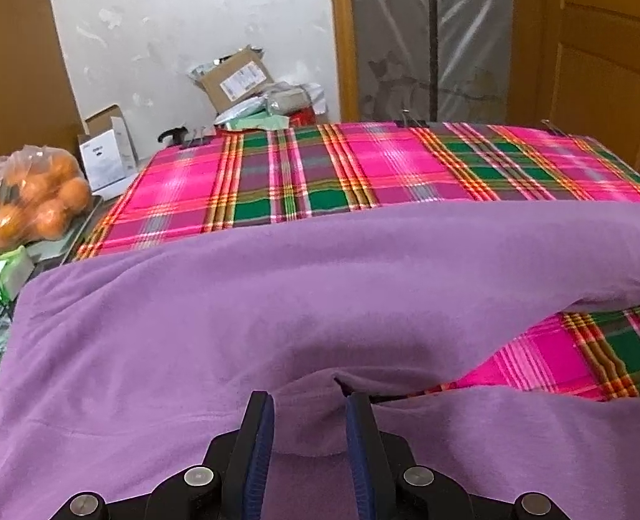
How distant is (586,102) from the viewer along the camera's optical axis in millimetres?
981

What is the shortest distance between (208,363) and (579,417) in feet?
0.731

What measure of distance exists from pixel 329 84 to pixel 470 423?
4.214 ft

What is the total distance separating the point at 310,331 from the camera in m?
0.238

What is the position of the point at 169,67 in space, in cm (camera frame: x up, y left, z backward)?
(67.9, 51.1, -114.0)

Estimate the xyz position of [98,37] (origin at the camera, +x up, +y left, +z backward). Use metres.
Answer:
(0.803, 0.753, -1.011)

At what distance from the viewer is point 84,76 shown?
1.087 m

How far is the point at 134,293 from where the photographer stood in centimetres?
27.3

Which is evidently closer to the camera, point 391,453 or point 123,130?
point 391,453

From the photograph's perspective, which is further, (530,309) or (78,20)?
(78,20)

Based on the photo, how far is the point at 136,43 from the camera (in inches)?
41.81

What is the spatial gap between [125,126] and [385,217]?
1.279m

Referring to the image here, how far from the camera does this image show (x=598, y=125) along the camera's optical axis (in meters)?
0.940

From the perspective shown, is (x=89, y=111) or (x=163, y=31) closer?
(x=163, y=31)

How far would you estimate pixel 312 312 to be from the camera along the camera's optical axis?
25.1 centimetres

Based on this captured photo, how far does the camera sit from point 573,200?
0.370 m

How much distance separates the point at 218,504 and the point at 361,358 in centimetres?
15.7

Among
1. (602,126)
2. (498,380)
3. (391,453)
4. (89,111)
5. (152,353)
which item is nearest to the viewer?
(391,453)

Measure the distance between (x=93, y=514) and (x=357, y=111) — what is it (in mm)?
1422

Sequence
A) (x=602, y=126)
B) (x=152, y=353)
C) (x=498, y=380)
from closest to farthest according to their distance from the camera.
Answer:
(x=498, y=380), (x=152, y=353), (x=602, y=126)

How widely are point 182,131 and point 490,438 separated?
1.361m

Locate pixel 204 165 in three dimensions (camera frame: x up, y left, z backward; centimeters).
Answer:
(13.0, 15.4, -49.2)

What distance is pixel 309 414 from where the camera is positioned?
17.4 cm
